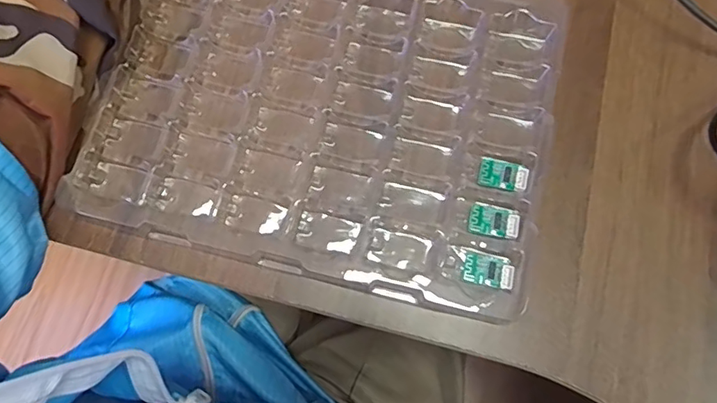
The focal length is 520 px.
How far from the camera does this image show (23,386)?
0.588ft

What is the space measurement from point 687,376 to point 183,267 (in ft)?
0.968

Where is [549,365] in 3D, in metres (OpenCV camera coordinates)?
(0.108, 0.092, 0.309)

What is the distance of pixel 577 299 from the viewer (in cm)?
31.5

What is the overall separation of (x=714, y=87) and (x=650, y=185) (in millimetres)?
82

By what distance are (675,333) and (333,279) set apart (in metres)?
0.198

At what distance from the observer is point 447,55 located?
340mm

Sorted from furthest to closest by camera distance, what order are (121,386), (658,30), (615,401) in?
(658,30) → (615,401) → (121,386)

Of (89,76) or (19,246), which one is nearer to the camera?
(19,246)

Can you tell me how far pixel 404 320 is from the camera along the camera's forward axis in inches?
12.29

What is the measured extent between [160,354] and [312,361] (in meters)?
0.154

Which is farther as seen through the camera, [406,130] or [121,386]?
[406,130]

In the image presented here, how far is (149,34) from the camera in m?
0.348

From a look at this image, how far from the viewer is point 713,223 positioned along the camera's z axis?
1.057 ft

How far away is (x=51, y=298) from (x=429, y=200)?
3.400 ft

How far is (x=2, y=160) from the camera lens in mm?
291

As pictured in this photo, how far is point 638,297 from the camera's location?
1.035ft

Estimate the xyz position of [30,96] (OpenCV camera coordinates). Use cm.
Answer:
(-18.5, -6.0, 28.6)

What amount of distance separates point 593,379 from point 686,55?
0.217 metres

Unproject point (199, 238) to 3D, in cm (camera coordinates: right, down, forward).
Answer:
(-9.9, 2.2, 32.3)

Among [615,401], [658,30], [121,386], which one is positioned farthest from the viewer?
[658,30]

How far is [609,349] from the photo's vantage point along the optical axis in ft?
1.011

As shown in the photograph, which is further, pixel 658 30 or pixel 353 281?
pixel 658 30
